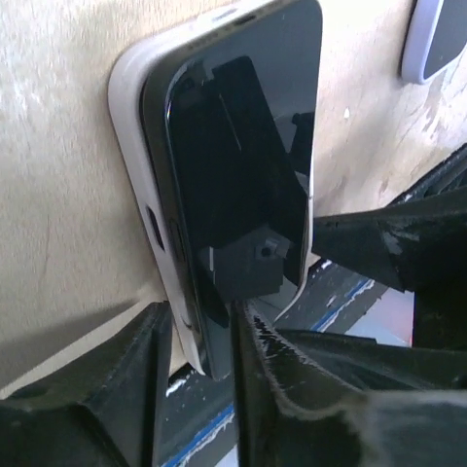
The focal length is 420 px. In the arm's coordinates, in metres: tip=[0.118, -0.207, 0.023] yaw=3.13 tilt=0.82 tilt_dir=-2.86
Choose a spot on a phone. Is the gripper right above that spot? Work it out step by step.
Phone: pixel (213, 128)
Spot straight below the gripper: (200, 306)
Offset right in the picture ≈ 0.006 m
Offset up in the picture ≈ 0.064 m
Picture right, in the arm's axes = (cos(yaw), sin(yaw)) = (cos(3.13), sin(3.13)) = (-1.000, 0.012)
Picture up, in the arm's axes = (-sin(yaw), cos(yaw)) = (-0.012, -1.000)
Move = offset right · picture right + offset up · picture up = 0.006 · (-1.000, 0.012) + 0.064 · (-0.012, -1.000) = (-0.007, -0.064) m
New position = tip + move = (0.118, -0.207) + (-0.007, -0.064) = (0.111, -0.271) m
Distance to move = √((-0.007)² + (-0.064)²) = 0.064 m
Lined up (within 0.02 m)? 0.064 ≥ 0.02, so no
